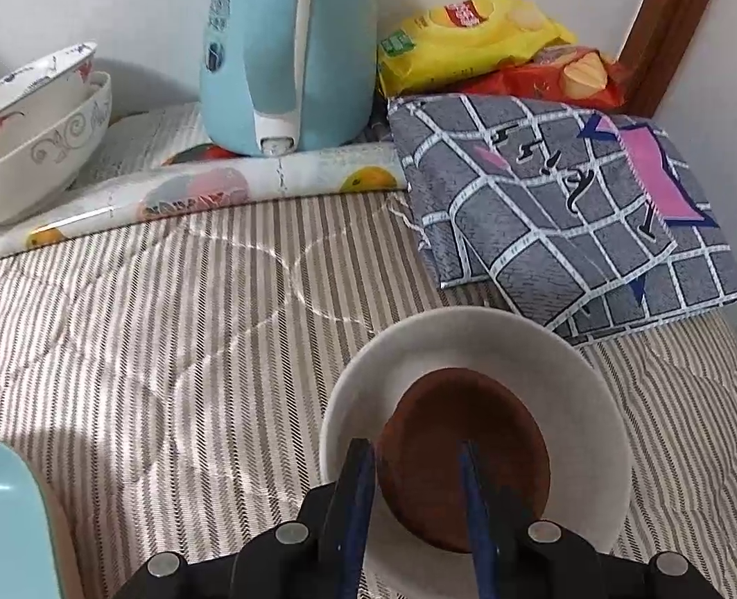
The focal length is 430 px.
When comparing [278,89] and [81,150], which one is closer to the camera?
[278,89]

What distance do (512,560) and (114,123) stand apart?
47.5 cm

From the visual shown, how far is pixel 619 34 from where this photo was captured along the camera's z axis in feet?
1.323

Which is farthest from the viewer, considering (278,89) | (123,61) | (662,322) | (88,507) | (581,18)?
(581,18)

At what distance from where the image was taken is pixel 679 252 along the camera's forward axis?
26.6 cm

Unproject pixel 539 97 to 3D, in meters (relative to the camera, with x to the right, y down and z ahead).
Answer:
(0.135, -0.171, 0.305)

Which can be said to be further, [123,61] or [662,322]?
[123,61]

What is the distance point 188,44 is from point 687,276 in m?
0.495

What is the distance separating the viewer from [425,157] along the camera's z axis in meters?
0.243

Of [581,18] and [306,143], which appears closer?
[306,143]

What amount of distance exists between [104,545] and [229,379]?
11.1cm

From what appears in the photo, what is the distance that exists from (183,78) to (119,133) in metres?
0.087

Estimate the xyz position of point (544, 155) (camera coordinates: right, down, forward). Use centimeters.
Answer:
(11.8, -10.3, 26.5)

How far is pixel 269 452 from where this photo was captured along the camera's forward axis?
188mm

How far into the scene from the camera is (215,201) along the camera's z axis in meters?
0.272

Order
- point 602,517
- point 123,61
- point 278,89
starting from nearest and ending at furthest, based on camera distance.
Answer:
point 602,517
point 278,89
point 123,61

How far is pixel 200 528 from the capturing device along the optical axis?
0.164m

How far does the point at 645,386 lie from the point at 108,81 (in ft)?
1.528

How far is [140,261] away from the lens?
0.253 meters

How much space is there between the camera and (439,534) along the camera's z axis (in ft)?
0.423

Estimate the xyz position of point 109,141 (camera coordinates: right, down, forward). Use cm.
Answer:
(-25.4, -15.7, 33.9)

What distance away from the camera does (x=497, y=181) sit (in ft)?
0.745

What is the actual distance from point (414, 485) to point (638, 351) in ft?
0.647
